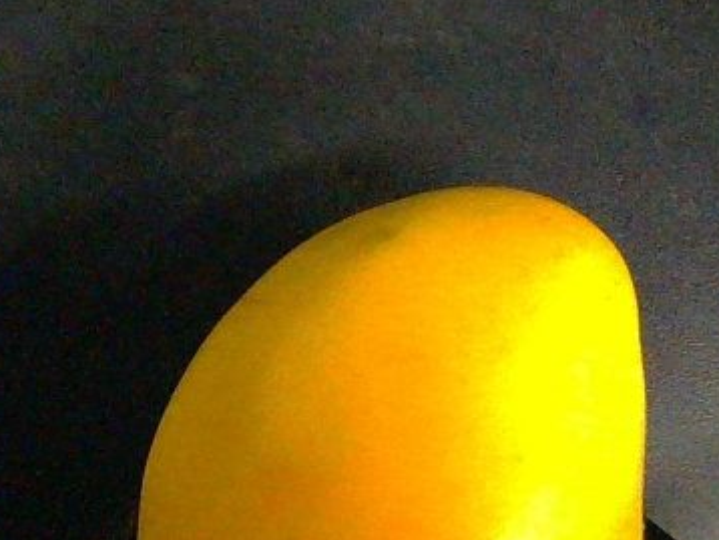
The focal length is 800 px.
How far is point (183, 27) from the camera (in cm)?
14.5
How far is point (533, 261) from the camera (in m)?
0.077
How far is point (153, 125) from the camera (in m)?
0.143
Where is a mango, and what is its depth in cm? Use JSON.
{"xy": [394, 520], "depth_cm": 6.7}
